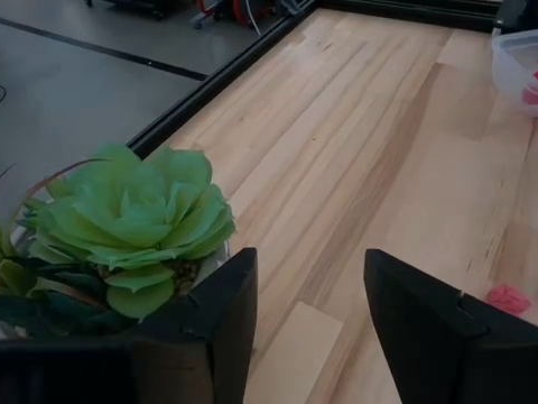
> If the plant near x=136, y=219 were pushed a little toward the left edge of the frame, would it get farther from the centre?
yes
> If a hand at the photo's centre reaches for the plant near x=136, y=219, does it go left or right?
left
